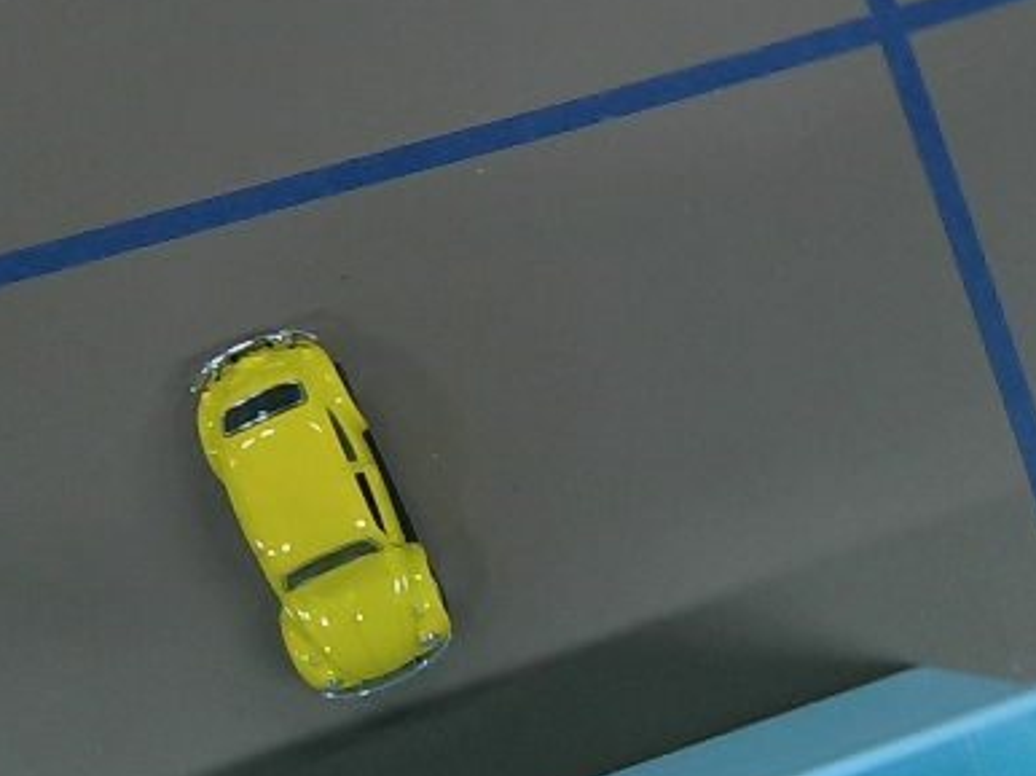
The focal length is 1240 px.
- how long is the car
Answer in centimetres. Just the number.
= 11.9
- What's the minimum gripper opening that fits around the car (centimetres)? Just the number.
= 4.6
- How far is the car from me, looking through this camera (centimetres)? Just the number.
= 36.8
